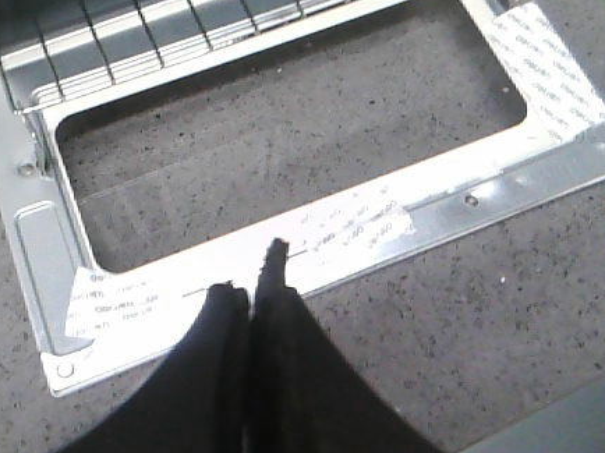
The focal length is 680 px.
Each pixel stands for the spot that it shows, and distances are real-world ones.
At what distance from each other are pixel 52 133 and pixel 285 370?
267 millimetres

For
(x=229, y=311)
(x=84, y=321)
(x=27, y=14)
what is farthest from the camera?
(x=27, y=14)

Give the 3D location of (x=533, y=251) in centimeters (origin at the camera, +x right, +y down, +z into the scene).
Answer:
(11.3, 1.2, 34.8)

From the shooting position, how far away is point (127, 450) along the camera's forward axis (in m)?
0.069

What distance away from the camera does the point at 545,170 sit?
0.326m

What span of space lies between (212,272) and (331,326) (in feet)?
0.218

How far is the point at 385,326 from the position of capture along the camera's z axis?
332 mm

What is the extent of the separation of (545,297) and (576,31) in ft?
0.532

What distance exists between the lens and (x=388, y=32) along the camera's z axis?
0.394 meters

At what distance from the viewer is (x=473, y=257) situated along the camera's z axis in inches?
13.63

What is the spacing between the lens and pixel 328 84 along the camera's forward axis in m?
0.381

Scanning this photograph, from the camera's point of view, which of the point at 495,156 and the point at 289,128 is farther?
the point at 289,128

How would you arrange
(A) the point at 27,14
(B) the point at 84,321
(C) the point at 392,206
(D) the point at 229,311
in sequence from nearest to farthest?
(D) the point at 229,311
(B) the point at 84,321
(C) the point at 392,206
(A) the point at 27,14

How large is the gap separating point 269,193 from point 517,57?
142 millimetres

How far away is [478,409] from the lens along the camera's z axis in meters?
0.320

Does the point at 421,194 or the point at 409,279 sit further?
the point at 409,279

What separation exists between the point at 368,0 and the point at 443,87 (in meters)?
0.066

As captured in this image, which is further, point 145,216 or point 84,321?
point 145,216

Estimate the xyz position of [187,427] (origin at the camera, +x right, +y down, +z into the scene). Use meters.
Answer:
(-0.012, 0.022, 0.075)

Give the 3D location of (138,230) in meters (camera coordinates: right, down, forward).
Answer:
(-0.084, 0.002, 0.346)

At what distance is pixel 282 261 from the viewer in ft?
0.449

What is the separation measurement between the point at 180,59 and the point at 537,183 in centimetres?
18.2

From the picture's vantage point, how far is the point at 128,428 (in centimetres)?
7.5
